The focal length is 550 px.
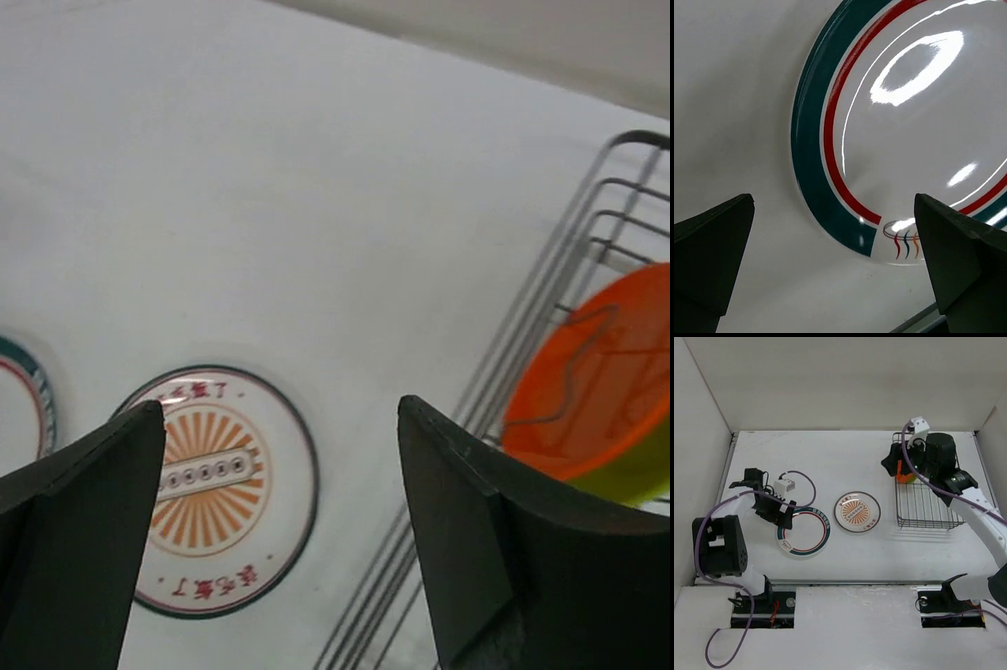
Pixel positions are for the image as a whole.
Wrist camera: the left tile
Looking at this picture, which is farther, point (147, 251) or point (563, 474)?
point (147, 251)

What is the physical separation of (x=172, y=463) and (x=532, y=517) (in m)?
0.375

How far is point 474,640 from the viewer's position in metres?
0.086

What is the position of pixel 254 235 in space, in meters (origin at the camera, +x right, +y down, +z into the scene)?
(-0.069, -0.086, 0.472)

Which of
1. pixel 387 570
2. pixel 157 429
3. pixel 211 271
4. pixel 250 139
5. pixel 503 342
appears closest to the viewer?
pixel 157 429

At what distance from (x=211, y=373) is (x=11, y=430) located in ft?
0.577

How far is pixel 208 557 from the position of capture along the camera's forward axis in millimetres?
381

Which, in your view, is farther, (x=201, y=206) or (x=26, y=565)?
(x=201, y=206)

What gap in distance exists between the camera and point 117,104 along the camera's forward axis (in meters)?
0.543

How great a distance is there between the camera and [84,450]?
0.338 ft

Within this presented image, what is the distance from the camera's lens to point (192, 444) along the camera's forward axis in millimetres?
410

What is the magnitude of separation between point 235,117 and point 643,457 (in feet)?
1.431

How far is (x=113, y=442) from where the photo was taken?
10.8 centimetres

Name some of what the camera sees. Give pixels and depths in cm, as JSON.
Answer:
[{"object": "orange plate", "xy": [611, 363], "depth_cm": 31.8}]

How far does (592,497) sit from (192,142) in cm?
50.9

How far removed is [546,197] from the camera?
454 mm

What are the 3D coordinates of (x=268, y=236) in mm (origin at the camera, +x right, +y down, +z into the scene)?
(-57, -84, 470)

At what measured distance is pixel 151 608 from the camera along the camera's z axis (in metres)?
0.371
